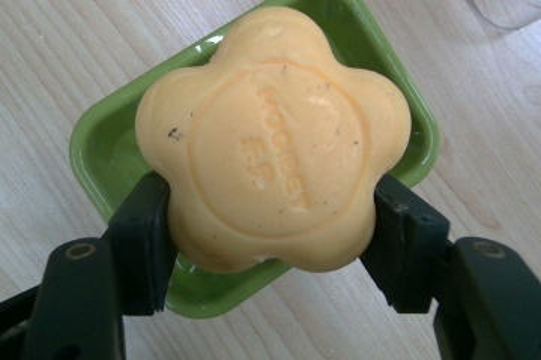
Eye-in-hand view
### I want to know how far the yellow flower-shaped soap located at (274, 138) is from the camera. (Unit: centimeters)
The depth is 6.6 cm.

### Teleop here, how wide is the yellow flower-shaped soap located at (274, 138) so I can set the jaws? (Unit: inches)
Roughly 2.4 in.

